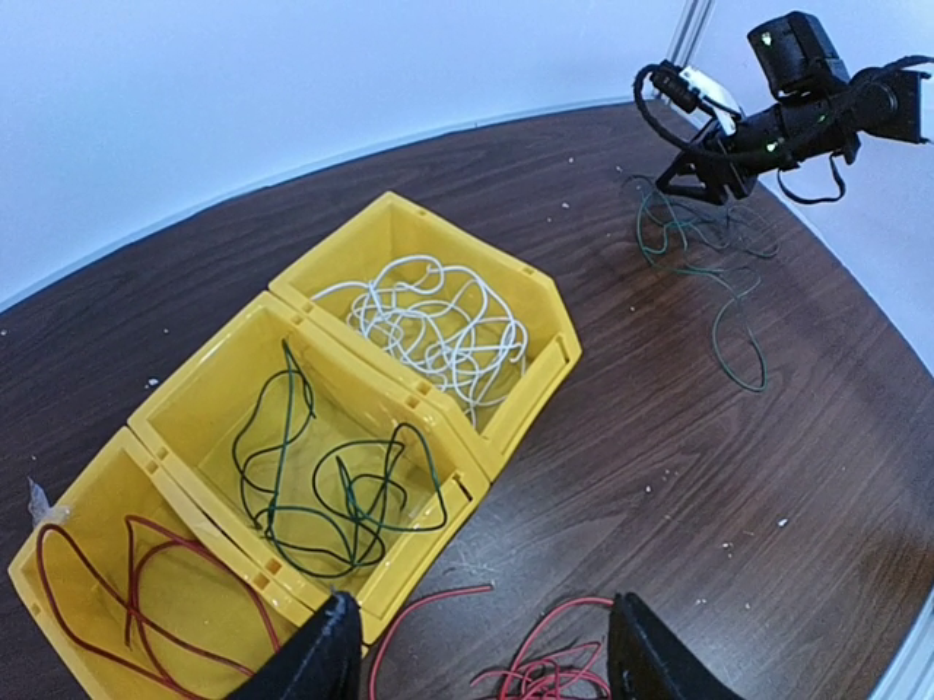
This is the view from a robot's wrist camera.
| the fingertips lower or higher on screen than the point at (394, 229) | lower |
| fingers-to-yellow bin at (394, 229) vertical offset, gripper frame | up by 3 cm |
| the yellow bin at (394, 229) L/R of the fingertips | left |
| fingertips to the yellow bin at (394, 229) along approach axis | 30 cm |
